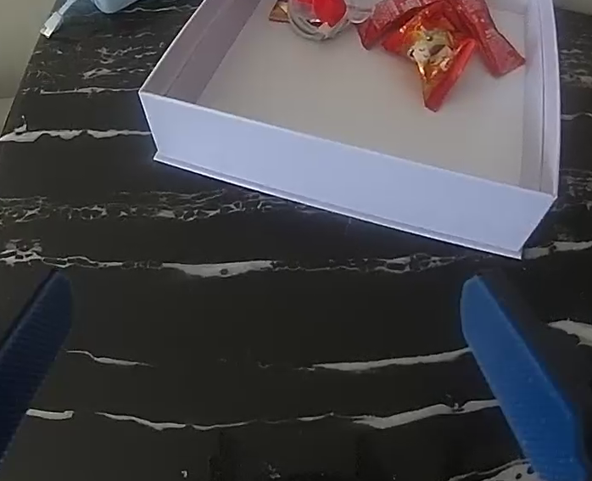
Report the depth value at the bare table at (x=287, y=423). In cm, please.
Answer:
Estimated at 24.0 cm.
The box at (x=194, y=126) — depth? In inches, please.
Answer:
10.6 in or so.
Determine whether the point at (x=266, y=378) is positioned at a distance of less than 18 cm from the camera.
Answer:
no
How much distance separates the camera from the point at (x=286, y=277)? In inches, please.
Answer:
10.9 in from the camera.
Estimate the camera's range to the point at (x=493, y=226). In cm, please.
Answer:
I'd estimate 26.0 cm.
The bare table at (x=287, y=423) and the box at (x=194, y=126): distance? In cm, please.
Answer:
Approximately 16.0 cm.
